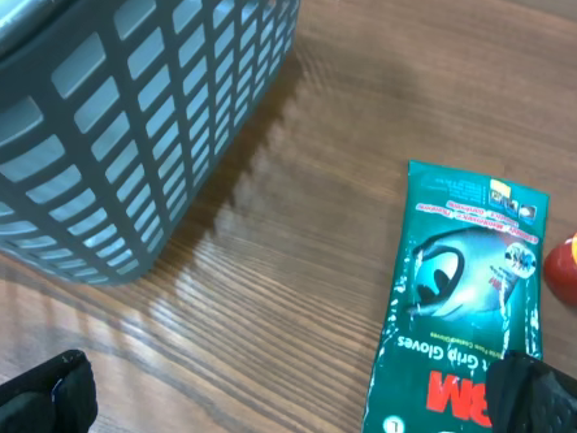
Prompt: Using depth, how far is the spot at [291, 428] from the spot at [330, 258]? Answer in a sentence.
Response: I'd say 14.6 centimeters.

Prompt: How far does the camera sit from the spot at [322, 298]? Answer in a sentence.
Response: It's 36.9 centimeters away.

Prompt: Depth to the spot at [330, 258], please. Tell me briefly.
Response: Somewhere near 38.7 centimeters.

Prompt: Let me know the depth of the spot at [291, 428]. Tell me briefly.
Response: Roughly 32.1 centimeters from the viewpoint.

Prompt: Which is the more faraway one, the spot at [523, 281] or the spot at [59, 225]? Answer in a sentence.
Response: It's the spot at [523, 281].

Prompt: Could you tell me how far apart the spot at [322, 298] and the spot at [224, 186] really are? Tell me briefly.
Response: Roughly 14.6 centimeters in a straight line.

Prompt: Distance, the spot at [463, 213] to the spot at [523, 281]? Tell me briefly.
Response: Straight line: 7.8 centimeters.

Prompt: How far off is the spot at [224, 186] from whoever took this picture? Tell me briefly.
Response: Depth: 41.7 centimeters.

